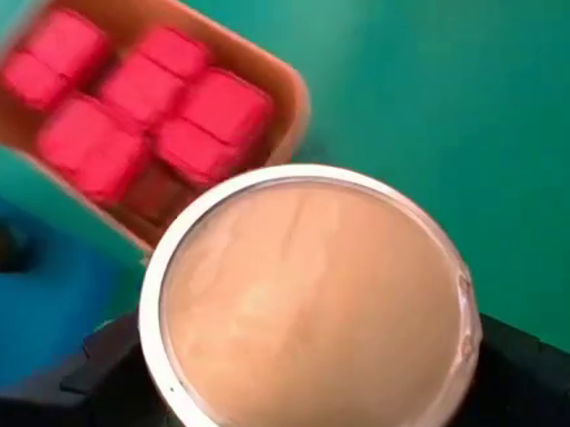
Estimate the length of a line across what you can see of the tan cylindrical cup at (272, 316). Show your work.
Actual size ≈ 6.0 cm
Edge pixels: (138, 316), (478, 316)
Apparent size = 478 − 138 = 340 px
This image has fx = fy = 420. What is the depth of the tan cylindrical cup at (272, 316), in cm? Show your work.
Distance from the camera = focal length × actual size / apparent size = 420 × 6.0 / 340 = 7.4 cm
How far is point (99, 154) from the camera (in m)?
0.250
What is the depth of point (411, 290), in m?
0.076
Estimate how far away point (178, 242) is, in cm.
8.2
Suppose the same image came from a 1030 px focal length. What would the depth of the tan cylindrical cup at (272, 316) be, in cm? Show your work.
Distance from the camera = focal length × actual size / apparent size = 1030 × 6.0 / 340 = 18.2 cm
